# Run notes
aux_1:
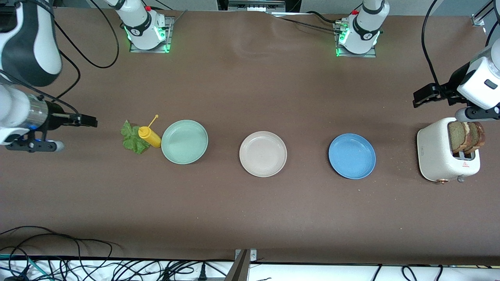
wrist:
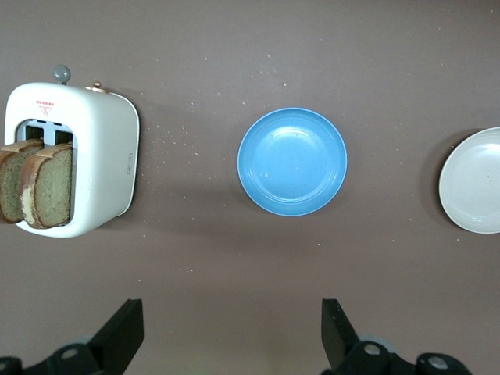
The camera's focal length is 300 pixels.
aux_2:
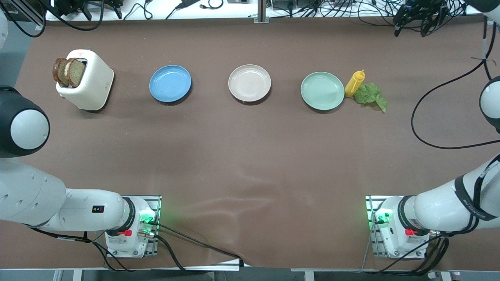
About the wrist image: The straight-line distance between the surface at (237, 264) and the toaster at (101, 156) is thirty-three centimetres.
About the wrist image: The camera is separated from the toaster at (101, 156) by forty-four centimetres.
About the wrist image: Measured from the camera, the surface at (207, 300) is sixty-four centimetres away.
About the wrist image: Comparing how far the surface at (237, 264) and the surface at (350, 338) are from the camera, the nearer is the surface at (350, 338).
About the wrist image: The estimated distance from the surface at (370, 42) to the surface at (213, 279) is fifty-four centimetres.
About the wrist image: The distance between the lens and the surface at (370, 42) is fifty-three centimetres.
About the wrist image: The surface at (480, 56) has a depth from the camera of fifty-three centimetres.
